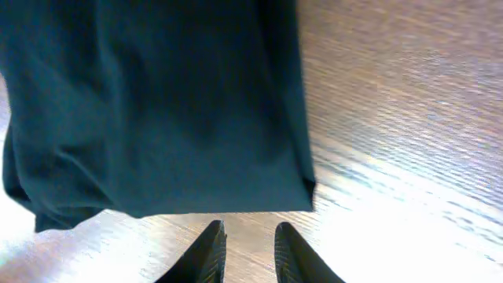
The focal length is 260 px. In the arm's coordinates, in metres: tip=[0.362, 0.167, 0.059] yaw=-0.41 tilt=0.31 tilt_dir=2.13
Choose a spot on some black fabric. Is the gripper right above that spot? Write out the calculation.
Black fabric: pixel (158, 128)
Going straight down, the gripper lands at: (271, 185)
Error right in the image ~ -0.062 m
Error up in the image ~ 0.029 m
Image right, in the arm's axes = (cos(yaw), sin(yaw)) = (cos(-0.41), sin(-0.41)) = (0.917, -0.399)
Image up, in the arm's axes = (-sin(yaw), cos(yaw)) = (0.399, 0.917)
Move = error right * image right + error up * image up = -0.062 * (0.917, -0.399) + 0.029 * (0.399, 0.917) = (-0.045, 0.051) m
Goal = tip + move = (0.362, 0.167) + (-0.045, 0.051) = (0.317, 0.218) m
Length of the move = sqrt((-0.045)**2 + 0.051**2) = 0.068 m
Lined up (within 0.02 m)? 0.068 >= 0.02, so no
